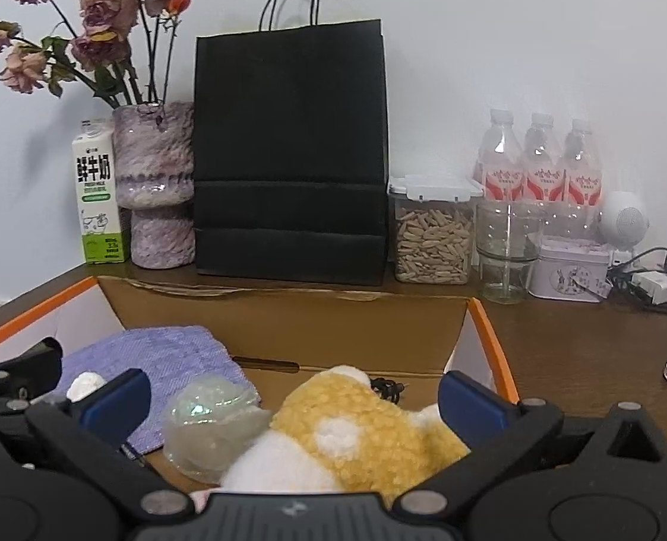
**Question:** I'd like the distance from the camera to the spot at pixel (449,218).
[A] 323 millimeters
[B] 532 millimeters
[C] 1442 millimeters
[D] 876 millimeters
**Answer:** B

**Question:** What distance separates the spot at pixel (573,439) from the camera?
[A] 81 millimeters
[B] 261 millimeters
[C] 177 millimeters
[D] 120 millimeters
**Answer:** A

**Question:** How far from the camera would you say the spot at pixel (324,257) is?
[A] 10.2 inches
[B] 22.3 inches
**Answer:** B

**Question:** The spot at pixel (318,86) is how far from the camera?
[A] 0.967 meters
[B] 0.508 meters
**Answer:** B

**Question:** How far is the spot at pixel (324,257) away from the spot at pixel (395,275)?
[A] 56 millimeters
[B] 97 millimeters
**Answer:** B

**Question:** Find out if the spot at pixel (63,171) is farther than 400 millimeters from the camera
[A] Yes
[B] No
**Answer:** A

